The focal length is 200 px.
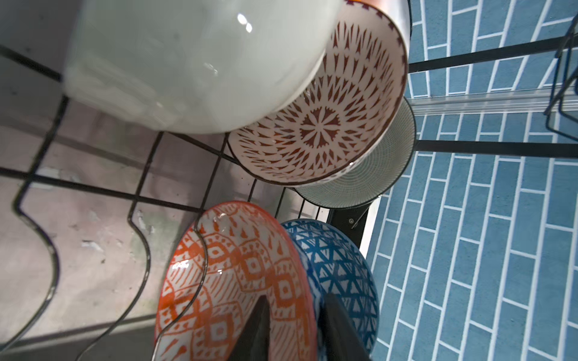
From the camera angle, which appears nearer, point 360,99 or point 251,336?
point 251,336

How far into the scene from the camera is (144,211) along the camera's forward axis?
0.127 meters

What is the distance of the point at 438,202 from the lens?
51.3 cm

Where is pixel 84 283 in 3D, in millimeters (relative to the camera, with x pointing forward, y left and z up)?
(111, 114, -49)

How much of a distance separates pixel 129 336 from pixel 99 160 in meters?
0.107

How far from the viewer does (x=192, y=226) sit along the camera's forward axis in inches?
5.67

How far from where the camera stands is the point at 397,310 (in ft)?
1.623

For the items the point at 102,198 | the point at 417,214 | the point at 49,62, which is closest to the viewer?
the point at 49,62

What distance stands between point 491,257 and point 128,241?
0.613 metres

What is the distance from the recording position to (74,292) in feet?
0.357

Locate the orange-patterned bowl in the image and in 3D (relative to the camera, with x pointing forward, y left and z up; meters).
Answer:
(225, 274), at (0.136, 0.045, -0.055)

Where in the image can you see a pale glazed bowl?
(193,62)

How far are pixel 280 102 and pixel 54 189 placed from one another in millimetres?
116

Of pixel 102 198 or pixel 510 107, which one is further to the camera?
pixel 510 107

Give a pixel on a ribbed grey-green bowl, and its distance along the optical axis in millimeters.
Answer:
[369, 175], 173 millimeters

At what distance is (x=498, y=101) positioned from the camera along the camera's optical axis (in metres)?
0.479

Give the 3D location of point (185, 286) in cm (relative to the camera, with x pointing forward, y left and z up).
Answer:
(13.7, 7.2, -6.3)

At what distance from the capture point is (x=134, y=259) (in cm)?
12.7

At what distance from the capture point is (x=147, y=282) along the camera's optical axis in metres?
0.135

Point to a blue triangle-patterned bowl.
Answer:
[340, 268]

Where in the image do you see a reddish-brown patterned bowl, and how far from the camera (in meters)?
(322, 125), 0.161 meters

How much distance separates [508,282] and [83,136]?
0.649 meters
